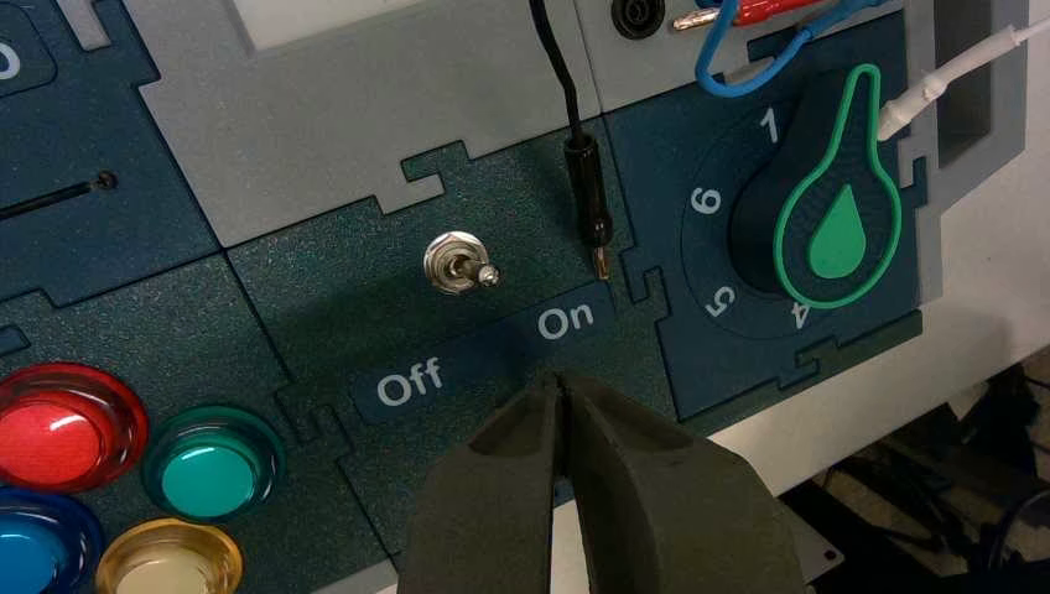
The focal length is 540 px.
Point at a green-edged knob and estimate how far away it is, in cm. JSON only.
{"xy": [832, 198], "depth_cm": 14.4}
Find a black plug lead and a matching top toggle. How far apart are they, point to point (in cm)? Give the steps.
Black plug lead: at (592, 210), depth ~ 13.0 cm
Matching top toggle: at (459, 264), depth ~ 14.0 cm
Difference across the image ~ 3.5 cm
Depth difference = 14.0 - 13.0 = 1.0 cm
Distance = sqrt(difference across the image**2 + depth difference**2) = sqrt(3.5**2 + 1.0**2) = 3.6 cm
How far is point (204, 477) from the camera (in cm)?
13.0
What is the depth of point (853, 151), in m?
0.141
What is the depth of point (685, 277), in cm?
16.1
